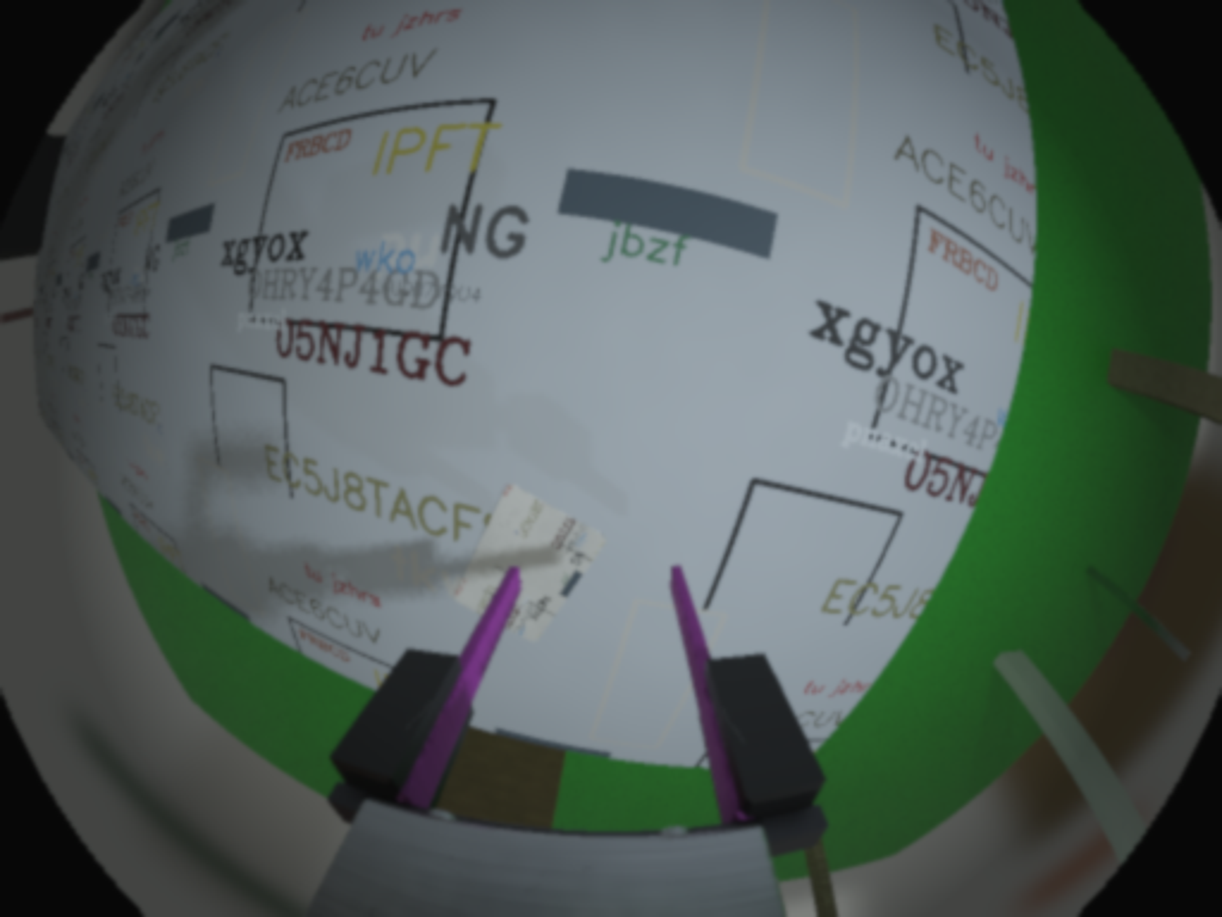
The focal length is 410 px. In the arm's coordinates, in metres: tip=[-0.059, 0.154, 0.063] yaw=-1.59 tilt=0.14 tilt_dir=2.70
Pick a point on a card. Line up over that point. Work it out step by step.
Card: pixel (540, 552)
Spot straight below the gripper: (605, 523)
Gap right in the image ≈ -0.033 m
Gap up in the image ≈ -0.018 m
Image right, in the arm's axes = (cos(yaw), sin(yaw)) = (cos(-1.59), sin(-1.59)) = (-0.019, -1.000)
Image up, in the arm's axes = (-sin(yaw), cos(yaw)) = (1.000, -0.019)
Move = gap right · image right + gap up · image up = -0.033 · (-0.019, -1.000) + (-0.018) · (1.000, -0.019) = (-0.017, 0.033) m
Target = tip + move = (-0.059, 0.154) + (-0.017, 0.033) = (-0.076, 0.187) m
Distance to move = √((-0.017)² + 0.033²) = 0.037 m
Already lined up (within 0.02 m)? 0.037 ≥ 0.02, so no
